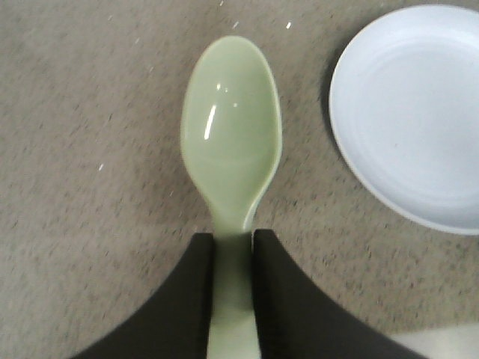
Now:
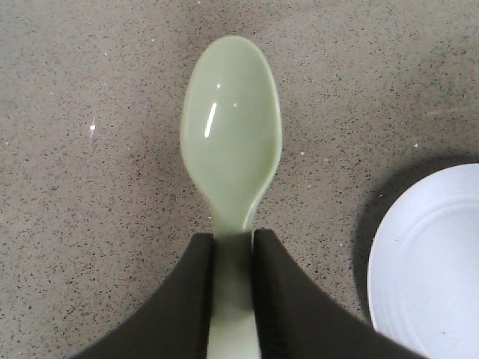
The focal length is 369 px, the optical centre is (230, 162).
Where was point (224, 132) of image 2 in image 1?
moved
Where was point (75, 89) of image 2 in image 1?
out of view
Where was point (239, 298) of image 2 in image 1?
moved
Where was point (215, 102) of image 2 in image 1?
moved
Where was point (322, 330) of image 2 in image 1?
on the gripper
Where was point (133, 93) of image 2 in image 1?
out of view
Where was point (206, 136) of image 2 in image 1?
moved
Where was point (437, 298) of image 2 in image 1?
[399, 116]
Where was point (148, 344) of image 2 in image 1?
on the gripper
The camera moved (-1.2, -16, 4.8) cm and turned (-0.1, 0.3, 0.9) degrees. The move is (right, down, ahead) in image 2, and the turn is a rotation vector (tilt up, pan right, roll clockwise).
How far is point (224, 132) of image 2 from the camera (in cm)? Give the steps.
In image 1: it moved, so can't triangulate
Depth by eye ~ 13.1 cm
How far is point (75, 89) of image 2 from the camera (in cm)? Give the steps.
In image 1: out of view, so can't triangulate
Depth by eye ~ 38.7 cm
